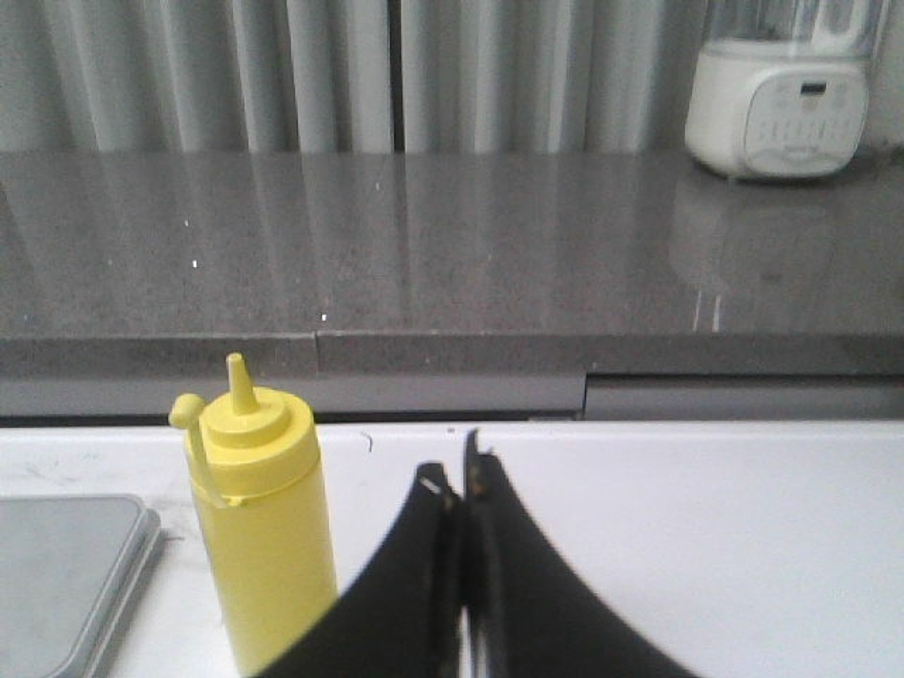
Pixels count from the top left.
the 3d offset from hand to the seasoning bottle in hand frame
[inches] Number only. Use signs: + is right and down and forward. -3.6, 5.3, 6.8
